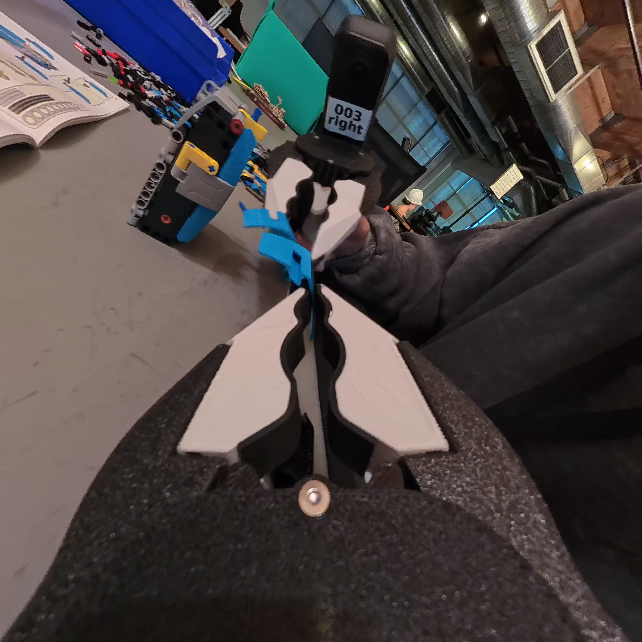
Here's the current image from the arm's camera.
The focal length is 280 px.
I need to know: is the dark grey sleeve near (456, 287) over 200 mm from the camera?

Yes.

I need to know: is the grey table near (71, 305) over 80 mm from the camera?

Yes.

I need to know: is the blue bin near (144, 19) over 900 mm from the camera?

No.

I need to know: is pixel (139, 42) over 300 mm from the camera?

Yes.

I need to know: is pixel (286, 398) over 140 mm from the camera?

No.

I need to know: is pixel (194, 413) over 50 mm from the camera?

Yes.

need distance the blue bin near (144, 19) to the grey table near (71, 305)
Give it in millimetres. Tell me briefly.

~523 mm

